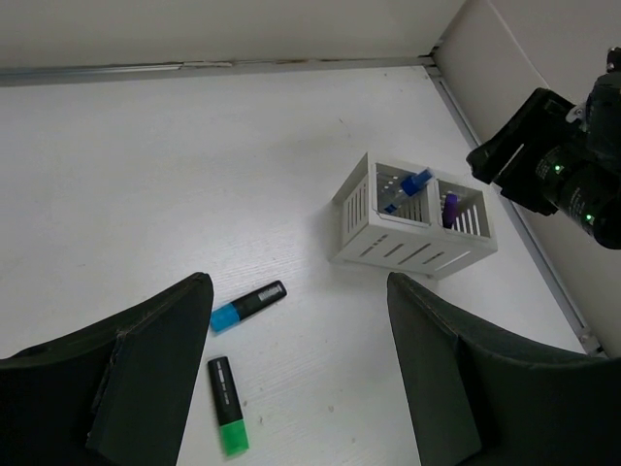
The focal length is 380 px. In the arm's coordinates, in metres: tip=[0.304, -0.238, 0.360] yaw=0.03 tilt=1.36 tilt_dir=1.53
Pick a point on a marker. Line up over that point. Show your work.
Marker: pixel (231, 424)
Going straight down, the gripper lands at: (215, 377)
Error right in the picture ≈ 0.022 m
Error up in the picture ≈ -0.050 m
Picture right, in the arm's axes = (cos(yaw), sin(yaw)) = (cos(0.03), sin(0.03)) = (1.000, 0.030)
Picture up, in the arm's axes = (-sin(yaw), cos(yaw)) = (-0.030, 1.000)
Move = error right × picture right + error up × picture up = 0.022 × (1.000, 0.030) + (-0.050) × (-0.030, 1.000) = (0.024, -0.049) m
Target = tip + move = (0.304, -0.238) + (0.024, -0.049) = (0.328, -0.287) m
Length of the move = √(0.024² + (-0.049)²) = 0.055 m
Lined up to begin with (within 0.02 m)? 0.055 ≥ 0.02, so no
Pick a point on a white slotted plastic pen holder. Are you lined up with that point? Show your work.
White slotted plastic pen holder: pixel (408, 240)
Going straight down, the gripper lands at: (215, 377)
Error right in the picture ≈ 0.212 m
Error up in the picture ≈ 0.158 m
Picture right, in the arm's axes = (cos(yaw), sin(yaw)) = (cos(0.03), sin(0.03)) = (1.000, 0.030)
Picture up, in the arm's axes = (-sin(yaw), cos(yaw)) = (-0.030, 1.000)
Move = error right × picture right + error up × picture up = 0.212 × (1.000, 0.030) + 0.158 × (-0.030, 1.000) = (0.207, 0.164) m
Target = tip + move = (0.304, -0.238) + (0.207, 0.164) = (0.511, -0.074) m
Length of the move = √(0.207² + 0.164²) = 0.264 m
Lined up (within 0.02 m)? 0.264 ≥ 0.02, so no
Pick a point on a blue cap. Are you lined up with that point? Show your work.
Blue cap: pixel (412, 183)
Going straight down, the gripper lands at: (215, 377)
Error right in the picture ≈ 0.215 m
Error up in the picture ≈ 0.231 m
Picture right, in the arm's axes = (cos(yaw), sin(yaw)) = (cos(0.03), sin(0.03)) = (1.000, 0.030)
Picture up, in the arm's axes = (-sin(yaw), cos(yaw)) = (-0.030, 1.000)
Move = error right × picture right + error up × picture up = 0.215 × (1.000, 0.030) + 0.231 × (-0.030, 1.000) = (0.208, 0.237) m
Target = tip + move = (0.304, -0.238) + (0.208, 0.237) = (0.512, -0.001) m
Length of the move = √(0.208² + 0.237²) = 0.315 m
Lined up (within 0.02 m)? 0.315 ≥ 0.02, so no
